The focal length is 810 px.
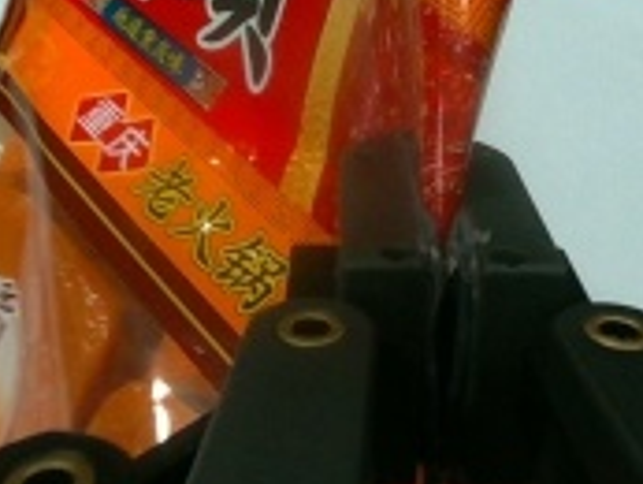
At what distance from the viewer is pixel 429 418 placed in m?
0.083

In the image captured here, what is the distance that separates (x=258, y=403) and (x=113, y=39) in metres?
0.116

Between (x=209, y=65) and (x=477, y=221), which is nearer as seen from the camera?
(x=477, y=221)

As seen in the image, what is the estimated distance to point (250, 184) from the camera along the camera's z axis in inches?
5.02

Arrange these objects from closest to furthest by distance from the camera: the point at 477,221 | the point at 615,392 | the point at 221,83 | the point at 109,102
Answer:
the point at 615,392 → the point at 477,221 → the point at 221,83 → the point at 109,102

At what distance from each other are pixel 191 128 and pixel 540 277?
80 mm

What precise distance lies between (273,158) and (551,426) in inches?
2.53

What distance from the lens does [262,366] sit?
0.226ft

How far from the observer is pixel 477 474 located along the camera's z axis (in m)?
0.082

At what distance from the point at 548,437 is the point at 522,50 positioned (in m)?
0.321

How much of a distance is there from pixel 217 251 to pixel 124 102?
0.044 m

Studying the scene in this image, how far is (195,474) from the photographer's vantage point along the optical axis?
5.8 centimetres

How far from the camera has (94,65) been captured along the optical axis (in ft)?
0.534

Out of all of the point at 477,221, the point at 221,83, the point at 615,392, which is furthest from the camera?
the point at 221,83

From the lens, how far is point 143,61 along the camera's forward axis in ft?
0.504

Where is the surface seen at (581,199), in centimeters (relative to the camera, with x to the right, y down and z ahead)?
(10.2, -1.7, 31.4)

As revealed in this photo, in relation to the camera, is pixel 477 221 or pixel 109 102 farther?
pixel 109 102

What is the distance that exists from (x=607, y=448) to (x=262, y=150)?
78mm

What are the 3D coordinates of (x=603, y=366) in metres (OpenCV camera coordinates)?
(0.024, 0.010, 0.068)

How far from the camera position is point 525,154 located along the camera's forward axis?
32.8 centimetres

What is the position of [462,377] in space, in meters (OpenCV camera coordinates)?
(0.014, 0.013, 0.082)

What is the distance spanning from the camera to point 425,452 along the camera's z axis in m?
0.084

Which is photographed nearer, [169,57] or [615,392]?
[615,392]
